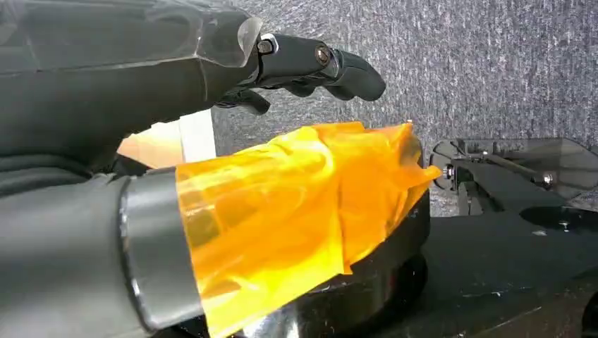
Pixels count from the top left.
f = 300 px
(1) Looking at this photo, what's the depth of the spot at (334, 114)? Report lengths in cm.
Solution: Close to 75.2 centimetres.
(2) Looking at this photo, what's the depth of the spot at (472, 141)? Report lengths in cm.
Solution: Close to 55.4 centimetres.
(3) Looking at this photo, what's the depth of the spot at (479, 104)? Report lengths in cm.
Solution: Close to 54.7 centimetres.
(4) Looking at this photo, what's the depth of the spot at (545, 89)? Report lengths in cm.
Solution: Close to 48.4 centimetres.
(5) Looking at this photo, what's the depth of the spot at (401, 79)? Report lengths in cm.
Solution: Close to 62.7 centimetres.
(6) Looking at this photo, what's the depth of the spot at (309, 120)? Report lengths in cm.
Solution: Close to 80.7 centimetres.
